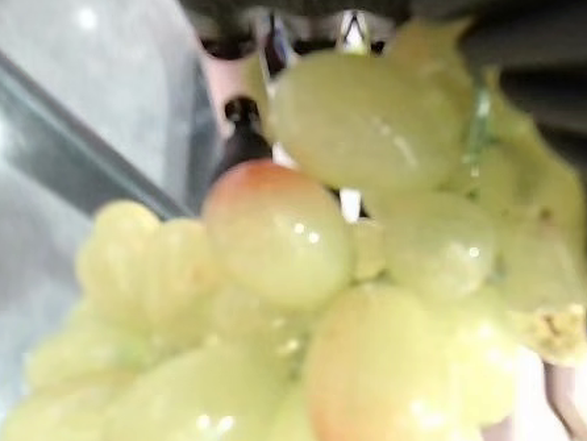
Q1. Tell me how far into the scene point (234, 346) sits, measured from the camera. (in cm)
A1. 8 centimeters

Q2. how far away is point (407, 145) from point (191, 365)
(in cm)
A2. 6 centimeters

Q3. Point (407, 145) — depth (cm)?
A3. 7 centimeters

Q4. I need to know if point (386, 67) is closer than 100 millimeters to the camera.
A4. yes

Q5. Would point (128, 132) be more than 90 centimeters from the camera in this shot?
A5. no

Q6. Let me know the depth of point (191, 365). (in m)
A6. 0.08 meters

